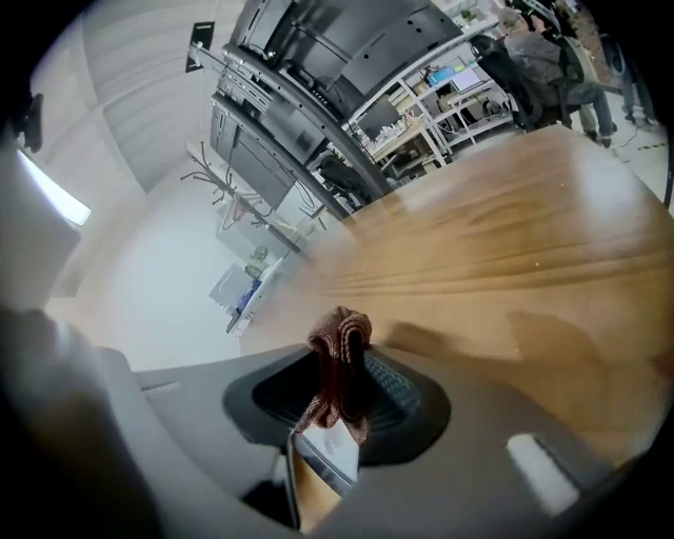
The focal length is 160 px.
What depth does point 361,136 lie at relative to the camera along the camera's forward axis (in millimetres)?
2041

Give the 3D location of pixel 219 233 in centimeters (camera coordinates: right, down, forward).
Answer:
(-136.0, -40.6, 154.8)

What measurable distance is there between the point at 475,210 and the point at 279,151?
23.46 inches

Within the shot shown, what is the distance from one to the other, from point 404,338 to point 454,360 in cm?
4.8

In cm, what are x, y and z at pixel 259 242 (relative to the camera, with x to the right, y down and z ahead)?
(-75.4, -24.8, 141.6)

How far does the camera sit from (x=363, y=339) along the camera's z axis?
0.333 feet

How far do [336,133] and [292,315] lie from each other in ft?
1.590

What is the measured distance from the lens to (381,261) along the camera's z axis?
0.239m

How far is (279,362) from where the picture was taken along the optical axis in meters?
0.074

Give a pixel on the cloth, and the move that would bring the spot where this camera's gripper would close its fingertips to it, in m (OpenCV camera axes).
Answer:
(340, 358), offset (0.008, 0.006, -0.011)

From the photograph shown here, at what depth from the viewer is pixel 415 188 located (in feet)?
1.041

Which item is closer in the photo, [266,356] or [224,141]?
[266,356]

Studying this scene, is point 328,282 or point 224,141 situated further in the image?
point 224,141

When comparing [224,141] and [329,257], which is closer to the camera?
[329,257]

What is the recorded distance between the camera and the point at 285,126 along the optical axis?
18.10 inches

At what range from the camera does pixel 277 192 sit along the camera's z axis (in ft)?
2.589

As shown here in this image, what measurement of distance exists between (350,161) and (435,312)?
445mm

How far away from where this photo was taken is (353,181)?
130.5 centimetres
